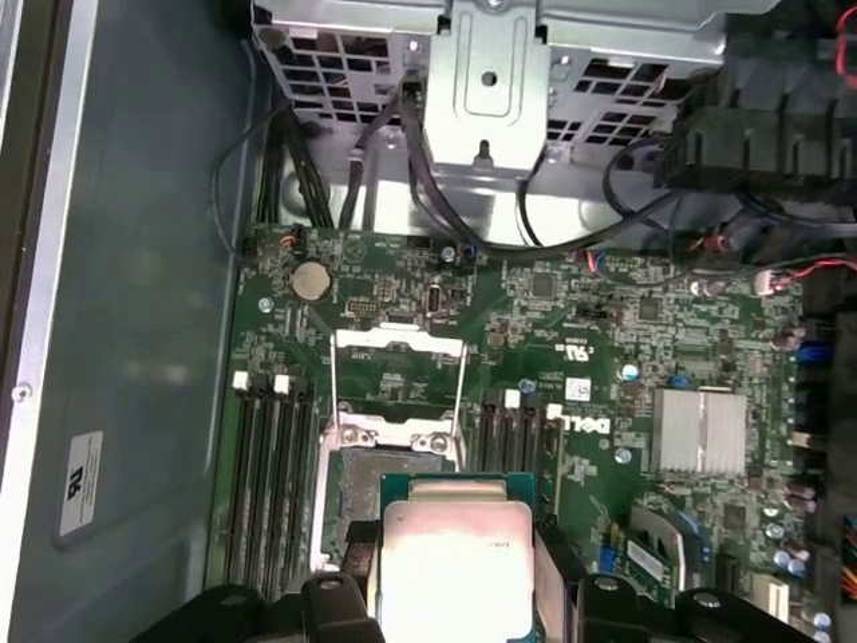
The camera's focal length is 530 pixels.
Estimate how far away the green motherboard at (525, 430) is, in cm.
27.9
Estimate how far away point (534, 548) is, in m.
0.148
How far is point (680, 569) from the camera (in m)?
0.207
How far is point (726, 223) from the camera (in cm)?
27.5
